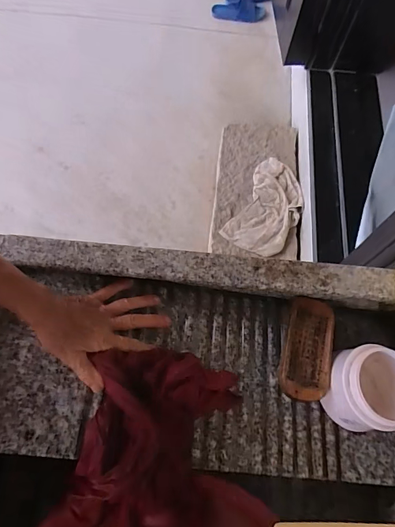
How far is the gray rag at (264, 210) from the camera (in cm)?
123.9
